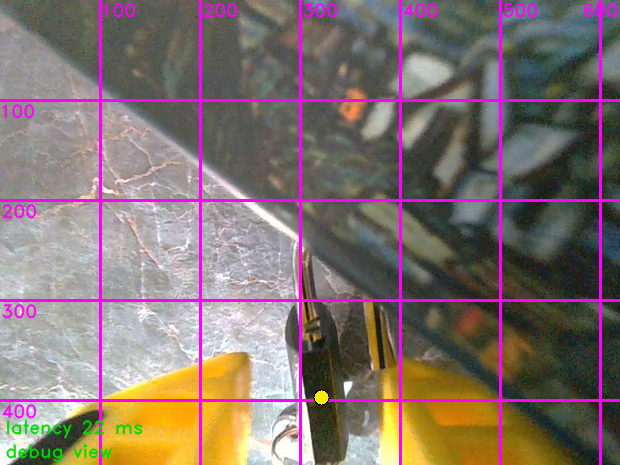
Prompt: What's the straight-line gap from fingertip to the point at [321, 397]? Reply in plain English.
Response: From the fingertips, the distance to the point at [321, 397] comes to 0.4 inches.

